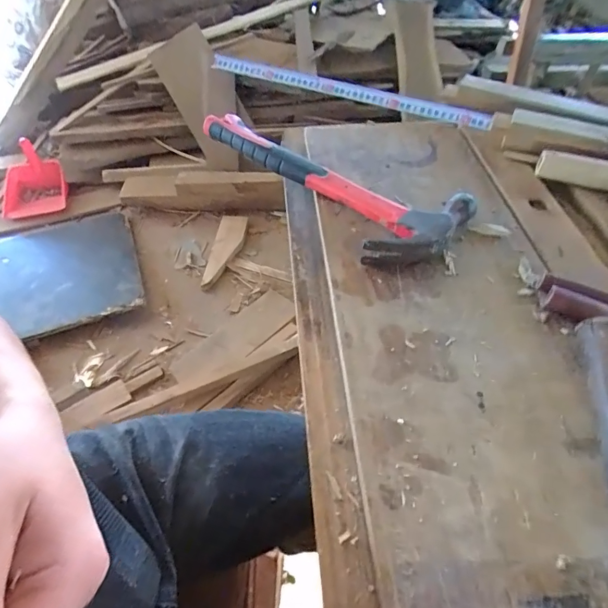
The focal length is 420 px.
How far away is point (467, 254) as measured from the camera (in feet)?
1.31

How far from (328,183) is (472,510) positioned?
1.062 feet

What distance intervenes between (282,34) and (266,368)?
6.212ft

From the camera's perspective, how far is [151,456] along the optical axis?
434mm

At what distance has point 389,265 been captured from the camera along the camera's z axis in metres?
0.38

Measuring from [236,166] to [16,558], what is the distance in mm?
1896

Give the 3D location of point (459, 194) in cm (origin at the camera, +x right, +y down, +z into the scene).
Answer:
(15.2, -10.7, 40.7)

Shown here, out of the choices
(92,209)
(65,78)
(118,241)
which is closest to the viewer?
(118,241)

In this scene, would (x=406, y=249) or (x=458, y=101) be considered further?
(x=458, y=101)

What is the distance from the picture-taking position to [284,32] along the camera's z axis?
88.50 inches

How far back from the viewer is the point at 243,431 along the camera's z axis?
48.0 centimetres

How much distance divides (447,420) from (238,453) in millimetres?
255

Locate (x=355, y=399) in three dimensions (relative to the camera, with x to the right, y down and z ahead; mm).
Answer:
(37, 69, 300)

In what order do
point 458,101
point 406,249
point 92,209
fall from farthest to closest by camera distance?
point 92,209 → point 458,101 → point 406,249

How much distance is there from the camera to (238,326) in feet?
4.65

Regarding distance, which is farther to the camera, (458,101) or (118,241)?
(118,241)

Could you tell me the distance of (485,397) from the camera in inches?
11.88

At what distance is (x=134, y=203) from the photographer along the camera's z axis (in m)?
1.83

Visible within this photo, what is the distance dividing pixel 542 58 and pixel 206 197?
128.8 centimetres

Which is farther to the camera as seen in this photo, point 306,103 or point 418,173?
point 306,103

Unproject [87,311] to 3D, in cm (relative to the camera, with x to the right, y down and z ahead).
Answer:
(-76.1, 2.5, 145.8)

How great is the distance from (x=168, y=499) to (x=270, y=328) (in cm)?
96.5

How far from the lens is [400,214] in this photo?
401 millimetres
